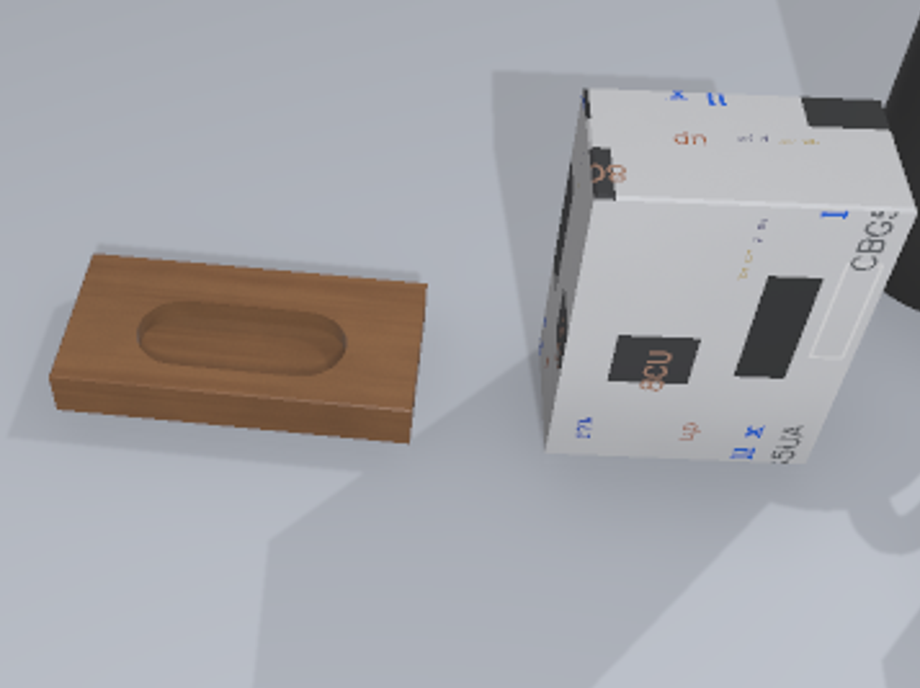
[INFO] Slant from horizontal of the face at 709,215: 88°
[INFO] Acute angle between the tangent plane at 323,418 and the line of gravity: 0°
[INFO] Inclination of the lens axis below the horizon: 46°
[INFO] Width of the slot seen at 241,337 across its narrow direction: 1 inch
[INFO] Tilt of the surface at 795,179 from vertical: 90°
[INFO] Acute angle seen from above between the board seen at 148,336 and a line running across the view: 4°
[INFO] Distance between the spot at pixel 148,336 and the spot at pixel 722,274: 7 inches
